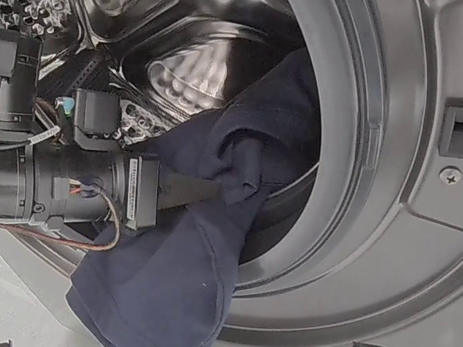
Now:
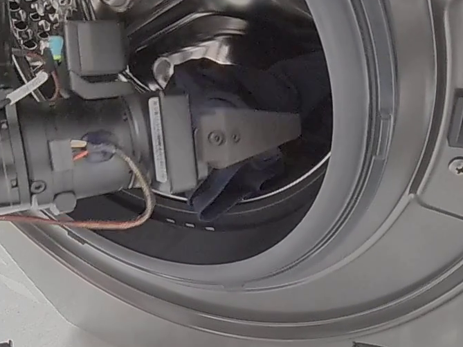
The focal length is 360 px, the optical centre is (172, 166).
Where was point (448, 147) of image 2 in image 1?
[439, 156]
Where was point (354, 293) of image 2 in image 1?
[346, 300]
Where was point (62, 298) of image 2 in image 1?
[57, 302]
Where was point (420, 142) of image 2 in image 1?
[410, 151]
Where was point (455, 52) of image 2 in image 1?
[446, 61]
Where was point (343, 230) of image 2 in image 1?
[334, 238]
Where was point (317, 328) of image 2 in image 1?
[309, 334]
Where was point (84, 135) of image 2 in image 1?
moved
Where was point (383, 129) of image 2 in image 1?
[373, 138]
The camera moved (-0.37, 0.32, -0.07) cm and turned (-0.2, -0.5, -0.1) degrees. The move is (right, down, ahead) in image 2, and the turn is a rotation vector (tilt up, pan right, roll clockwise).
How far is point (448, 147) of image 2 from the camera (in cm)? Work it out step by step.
In image 1: (439, 156)
Lens distortion: too large to triangulate
Estimated depth ≈ 11.7 cm
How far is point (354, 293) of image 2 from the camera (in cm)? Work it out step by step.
In image 1: (346, 300)
Lens distortion: too large to triangulate
Estimated depth ≈ 19.4 cm
